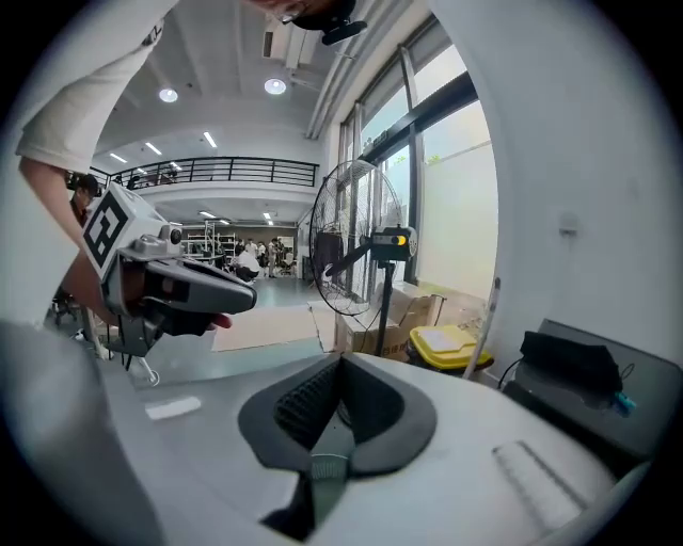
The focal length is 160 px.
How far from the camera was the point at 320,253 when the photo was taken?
52.8 cm

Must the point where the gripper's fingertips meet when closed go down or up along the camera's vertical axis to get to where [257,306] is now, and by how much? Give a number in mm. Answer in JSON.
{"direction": "down", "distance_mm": 418}

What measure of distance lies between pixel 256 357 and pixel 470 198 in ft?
6.740

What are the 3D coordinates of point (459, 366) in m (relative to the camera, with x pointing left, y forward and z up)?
(-0.436, 0.467, -0.344)

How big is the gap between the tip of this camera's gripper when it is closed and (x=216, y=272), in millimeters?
154

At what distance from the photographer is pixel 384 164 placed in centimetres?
184.6

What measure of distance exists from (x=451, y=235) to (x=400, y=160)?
107.1cm

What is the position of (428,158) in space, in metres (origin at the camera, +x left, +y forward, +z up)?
(-0.814, 1.210, 1.066)

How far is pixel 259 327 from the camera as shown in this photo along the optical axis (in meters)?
1.594

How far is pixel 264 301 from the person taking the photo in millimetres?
2278

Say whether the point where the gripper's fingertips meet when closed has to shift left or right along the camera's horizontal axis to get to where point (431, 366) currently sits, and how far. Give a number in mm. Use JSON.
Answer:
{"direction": "right", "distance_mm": 348}

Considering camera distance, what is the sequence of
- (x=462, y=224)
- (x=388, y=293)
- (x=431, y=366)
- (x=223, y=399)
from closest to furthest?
(x=223, y=399), (x=431, y=366), (x=388, y=293), (x=462, y=224)

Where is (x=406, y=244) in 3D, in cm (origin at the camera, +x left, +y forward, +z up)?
(-24.5, 57.7, 10.6)

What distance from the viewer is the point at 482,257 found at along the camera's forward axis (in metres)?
0.894

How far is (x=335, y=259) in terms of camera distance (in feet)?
1.892

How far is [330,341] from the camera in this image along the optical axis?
1.390 m

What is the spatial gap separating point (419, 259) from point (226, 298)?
1631 millimetres

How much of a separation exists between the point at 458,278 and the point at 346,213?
1.070m

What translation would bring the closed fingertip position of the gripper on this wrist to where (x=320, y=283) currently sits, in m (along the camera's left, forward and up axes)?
(0.062, 0.446, 0.017)

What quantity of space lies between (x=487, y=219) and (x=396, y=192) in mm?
1095

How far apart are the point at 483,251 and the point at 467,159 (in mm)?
696

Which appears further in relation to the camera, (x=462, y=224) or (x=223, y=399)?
(x=462, y=224)

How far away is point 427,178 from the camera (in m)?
1.274

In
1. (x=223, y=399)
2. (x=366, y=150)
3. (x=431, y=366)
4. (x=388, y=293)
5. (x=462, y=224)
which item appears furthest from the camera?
(x=366, y=150)

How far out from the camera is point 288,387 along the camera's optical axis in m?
0.064

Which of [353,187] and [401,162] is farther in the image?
[401,162]

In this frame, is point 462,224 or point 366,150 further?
point 366,150
